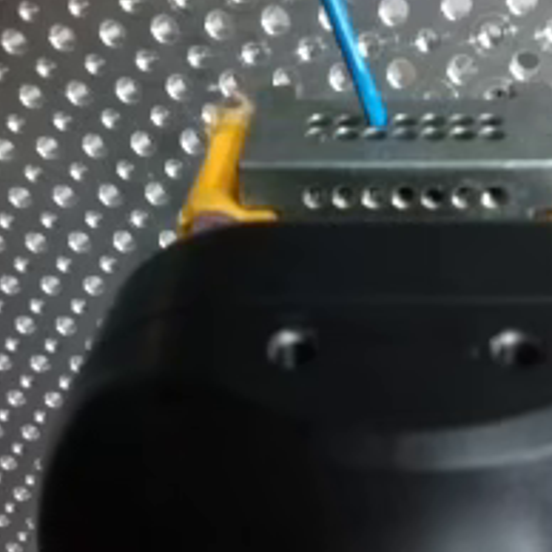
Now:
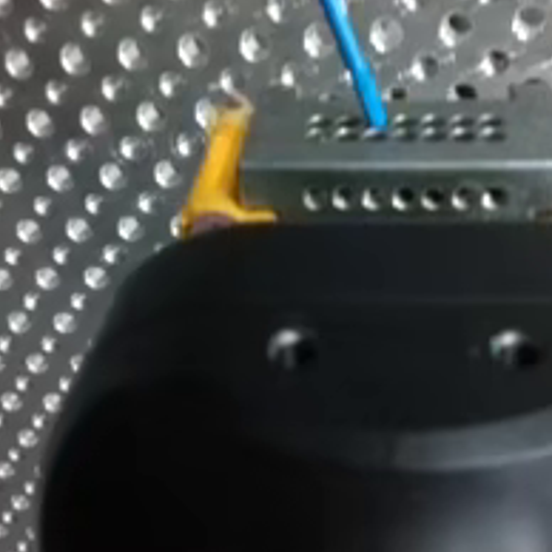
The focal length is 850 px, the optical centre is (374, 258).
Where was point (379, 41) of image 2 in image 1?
hidden
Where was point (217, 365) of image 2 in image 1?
on the gripper
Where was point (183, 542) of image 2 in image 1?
on the gripper
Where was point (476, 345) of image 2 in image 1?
on the gripper
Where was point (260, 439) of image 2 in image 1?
on the gripper
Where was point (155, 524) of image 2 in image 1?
on the gripper
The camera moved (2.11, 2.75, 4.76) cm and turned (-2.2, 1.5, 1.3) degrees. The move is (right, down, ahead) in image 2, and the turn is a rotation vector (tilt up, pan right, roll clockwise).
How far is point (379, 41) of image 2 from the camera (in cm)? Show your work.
Same point in image 1: hidden, so can't triangulate
Estimated depth ≈ 24.6 cm
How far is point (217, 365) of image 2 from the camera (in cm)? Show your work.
Same point in image 1: it moves with the camera, so can't triangulate
Estimated depth ≈ 7.7 cm
